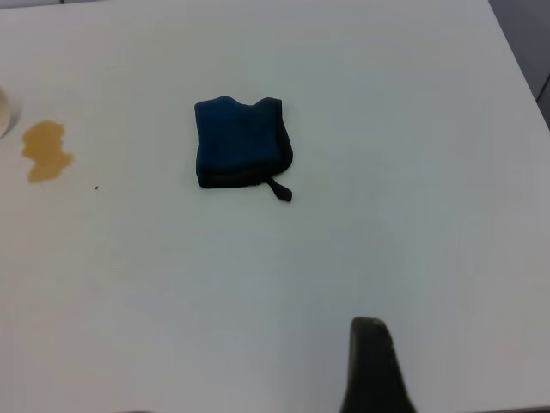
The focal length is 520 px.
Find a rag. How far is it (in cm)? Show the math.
Position in the image: (240, 143)
Endpoints: (198, 147), (291, 149)
Apparent size = √((291 - 198)² + (149 - 147)²) = 93 px
Actual size ≈ 10.7 cm
Distance from the camera = focal length × actual size / apparent size = 520 × 10.7 / 93 = 59.8 cm
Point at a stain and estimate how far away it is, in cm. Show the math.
Position in the image: (47, 151)
Endpoints: (24, 156), (63, 146)
Apparent size = √((63 - 24)² + (156 - 146)²) = 40 px
Actual size ≈ 4.5 cm
Distance from the camera = focal length × actual size / apparent size = 520 × 4.5 / 40 = 58.5 cm
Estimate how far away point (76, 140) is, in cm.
62.8
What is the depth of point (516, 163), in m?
0.587
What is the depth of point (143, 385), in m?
0.467
